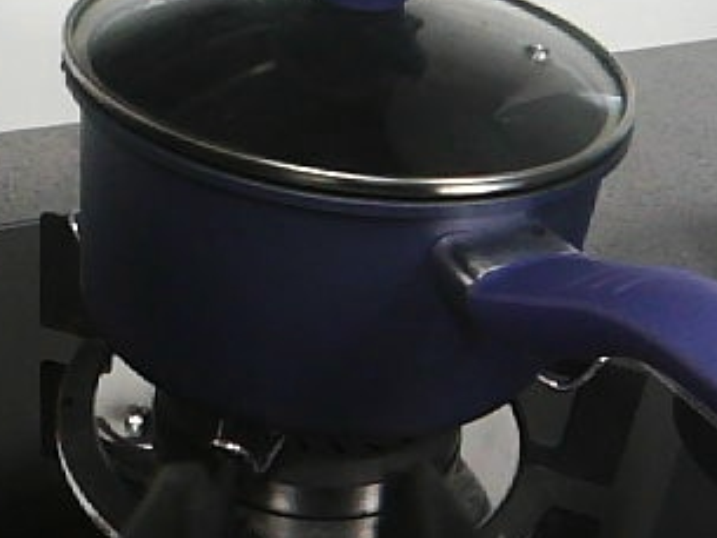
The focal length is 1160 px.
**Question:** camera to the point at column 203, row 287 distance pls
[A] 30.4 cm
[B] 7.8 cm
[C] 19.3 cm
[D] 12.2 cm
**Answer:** A

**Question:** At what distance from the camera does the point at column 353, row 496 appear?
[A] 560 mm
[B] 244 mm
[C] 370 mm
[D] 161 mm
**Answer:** C

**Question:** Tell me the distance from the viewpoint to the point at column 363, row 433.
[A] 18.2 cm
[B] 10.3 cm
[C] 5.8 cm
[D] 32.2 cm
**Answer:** D

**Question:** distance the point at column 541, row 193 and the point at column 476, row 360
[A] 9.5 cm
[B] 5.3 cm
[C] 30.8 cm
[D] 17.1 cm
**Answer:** B

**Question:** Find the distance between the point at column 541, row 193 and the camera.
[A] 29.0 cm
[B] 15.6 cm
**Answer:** A

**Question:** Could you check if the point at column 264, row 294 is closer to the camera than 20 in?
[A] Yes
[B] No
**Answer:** A

